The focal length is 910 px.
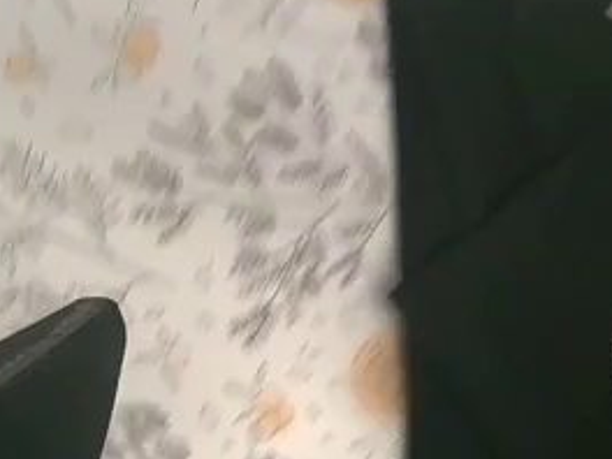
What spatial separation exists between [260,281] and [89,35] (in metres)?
0.108

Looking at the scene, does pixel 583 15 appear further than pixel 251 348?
Yes

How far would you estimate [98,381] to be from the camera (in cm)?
13.4

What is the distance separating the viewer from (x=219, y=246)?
1.096 feet

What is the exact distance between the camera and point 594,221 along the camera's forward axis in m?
0.366

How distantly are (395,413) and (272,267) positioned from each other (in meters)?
0.072

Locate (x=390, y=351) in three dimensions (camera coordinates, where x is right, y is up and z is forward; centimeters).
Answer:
(3.3, -4.6, 34.5)

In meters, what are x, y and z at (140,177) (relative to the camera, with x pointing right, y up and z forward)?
(-0.059, 0.019, 0.330)

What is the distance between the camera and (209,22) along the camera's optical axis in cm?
34.0

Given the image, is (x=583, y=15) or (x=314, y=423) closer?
(x=314, y=423)

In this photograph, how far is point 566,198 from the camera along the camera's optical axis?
0.364 m

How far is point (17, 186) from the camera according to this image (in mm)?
321

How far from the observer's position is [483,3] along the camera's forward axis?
365 mm

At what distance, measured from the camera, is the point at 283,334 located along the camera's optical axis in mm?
337

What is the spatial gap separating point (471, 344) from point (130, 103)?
0.511ft

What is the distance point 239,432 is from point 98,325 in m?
0.206

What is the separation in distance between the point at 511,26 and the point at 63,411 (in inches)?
11.52

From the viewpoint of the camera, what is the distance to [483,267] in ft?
1.154

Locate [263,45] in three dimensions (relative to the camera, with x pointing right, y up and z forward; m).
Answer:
(-0.016, 0.069, 0.344)

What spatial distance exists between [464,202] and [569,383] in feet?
0.271
